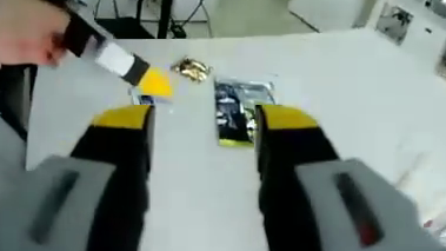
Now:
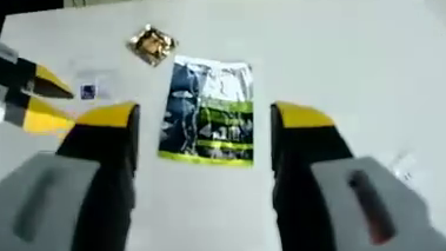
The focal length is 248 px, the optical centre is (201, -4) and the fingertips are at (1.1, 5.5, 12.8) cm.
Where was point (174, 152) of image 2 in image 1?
[231, 139]
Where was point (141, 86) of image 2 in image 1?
[190, 96]
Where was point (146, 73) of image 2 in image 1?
[192, 88]
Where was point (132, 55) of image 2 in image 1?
[177, 76]
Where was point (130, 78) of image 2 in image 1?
[179, 91]
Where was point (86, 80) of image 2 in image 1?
[142, 92]
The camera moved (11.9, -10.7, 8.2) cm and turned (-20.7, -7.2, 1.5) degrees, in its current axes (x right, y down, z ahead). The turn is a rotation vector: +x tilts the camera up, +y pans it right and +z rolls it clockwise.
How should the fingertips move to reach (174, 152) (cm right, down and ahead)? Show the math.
In image 1: (231, 139)
Lens distortion: noticeable, but triangulation still works here
With the camera's turn undone = (231, 139) rotated by (20.7, 7.2, -1.5) degrees = (260, 37)
Parallax in y = 37 − 152 = -115 px
Pixels from centre = 37 − (-4) = 41 px
Depth = (focal length × move down − pixels from centre × move ahead) ÷ parallax = (248 × (-10.7) − 41 × 8.2) ÷ (-115) = (-2653.6 − 336.2) ÷ (-115) = -2989.8 ÷ (-115) = 26.0 cm
Right of the camera ≈ -3.3 cm
Down from the camera ≈ 19.3 cm
From the fingertips = (right, down, depth) − fingertips = (-3.3, 19.3, 26.0) − (1.1, 5.5, 12.8) = (-4.4, 13.8, 13.2) cm
Between the fingers? no
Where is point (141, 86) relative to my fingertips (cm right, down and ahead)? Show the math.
In image 1: (190, 96)
Lens distortion: small
With the camera's turn undone = (190, 96) rotated by (20.7, 7.2, -1.5) degrees = (223, 1)
Parallax in y = 1 − 86 = -85 px
Pixels from centre = 1 − (-4) = 5 px
Depth = (focal length × move down − pixels from centre × move ahead) ÷ parallax = (248 × (-10.7) − 5 × 8.2) ÷ (-85) = (-2653.6 − 41) ÷ (-85) = -2694.6 ÷ (-85) = 31.7 cm
Right of the camera ≈ -8.1 cm
Down from the camera ≈ 12.4 cm
From the fingertips = (right, down, depth) − fingertips = (-8.1, 12.4, 31.7) − (1.1, 5.5, 12.8) = (-9.2, 6.9, 18.9) cm
Between the fingers? no
